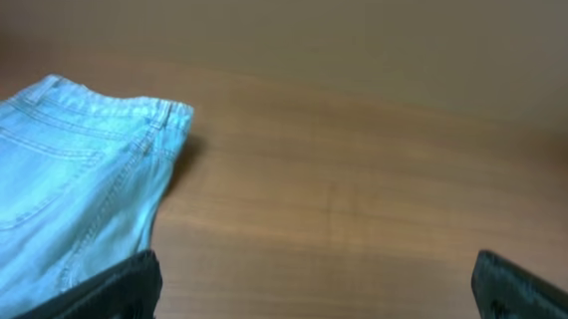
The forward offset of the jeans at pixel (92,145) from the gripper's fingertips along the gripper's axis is 0.250 m.
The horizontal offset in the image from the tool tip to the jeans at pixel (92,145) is 0.252 m left.
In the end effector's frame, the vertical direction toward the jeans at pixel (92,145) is down.
